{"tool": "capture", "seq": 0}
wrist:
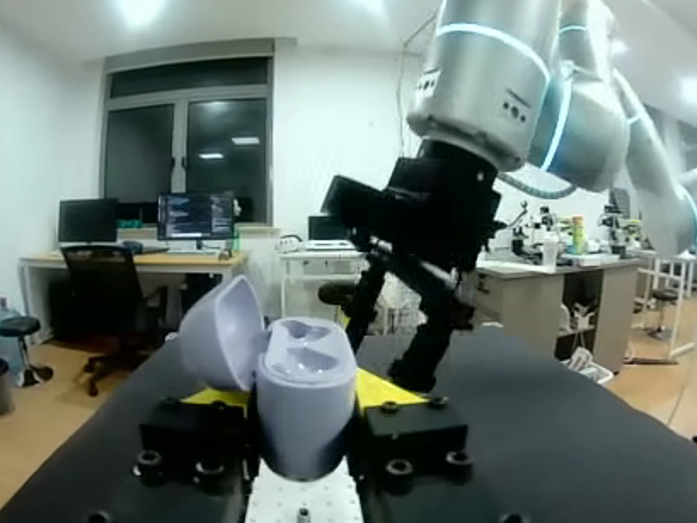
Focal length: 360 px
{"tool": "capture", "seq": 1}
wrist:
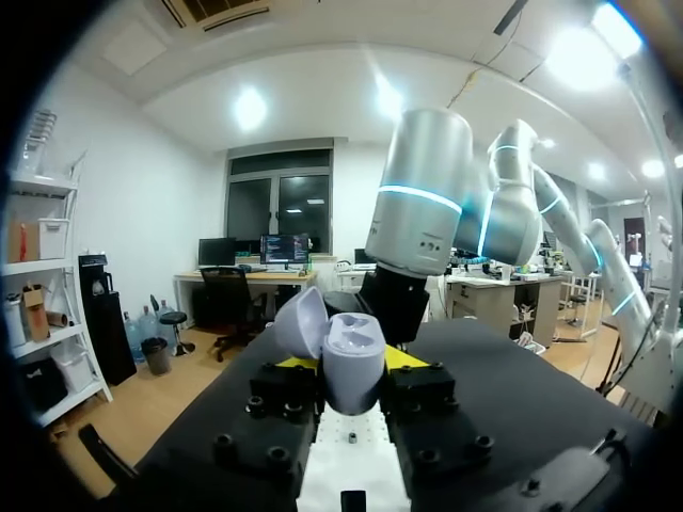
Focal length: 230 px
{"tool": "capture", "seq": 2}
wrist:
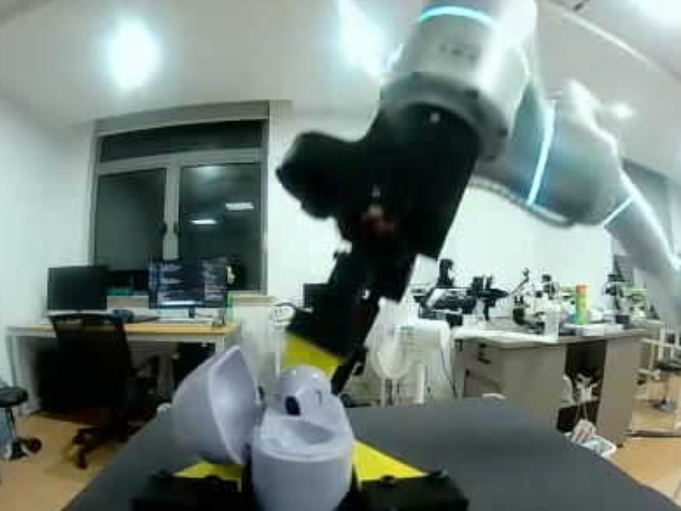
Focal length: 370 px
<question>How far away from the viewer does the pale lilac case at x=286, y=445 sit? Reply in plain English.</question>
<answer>0.08 m.</answer>
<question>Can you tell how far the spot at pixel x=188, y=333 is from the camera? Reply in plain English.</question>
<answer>Depth: 1.90 m.</answer>
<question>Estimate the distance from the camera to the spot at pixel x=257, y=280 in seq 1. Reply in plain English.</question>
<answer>Approximately 2.01 m.</answer>
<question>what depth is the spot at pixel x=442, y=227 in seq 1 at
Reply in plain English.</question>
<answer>The depth is 0.20 m.</answer>
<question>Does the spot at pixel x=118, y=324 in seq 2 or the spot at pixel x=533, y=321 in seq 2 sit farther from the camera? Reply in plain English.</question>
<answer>The spot at pixel x=533, y=321 in seq 2 is the farther one.</answer>
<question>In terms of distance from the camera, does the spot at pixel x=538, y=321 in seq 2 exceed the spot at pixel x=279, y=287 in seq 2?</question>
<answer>Nope.</answer>
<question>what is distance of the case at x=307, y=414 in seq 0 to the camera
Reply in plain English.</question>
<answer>0.08 m from the camera.</answer>
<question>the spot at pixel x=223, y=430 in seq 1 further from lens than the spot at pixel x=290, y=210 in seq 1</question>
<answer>Nope.</answer>
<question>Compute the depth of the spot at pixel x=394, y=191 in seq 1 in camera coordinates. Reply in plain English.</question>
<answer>0.21 m.</answer>
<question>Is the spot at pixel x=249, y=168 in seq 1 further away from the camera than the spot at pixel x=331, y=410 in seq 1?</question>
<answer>Yep.</answer>
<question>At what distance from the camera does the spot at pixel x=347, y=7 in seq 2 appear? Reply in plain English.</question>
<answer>Around 1.73 m.</answer>
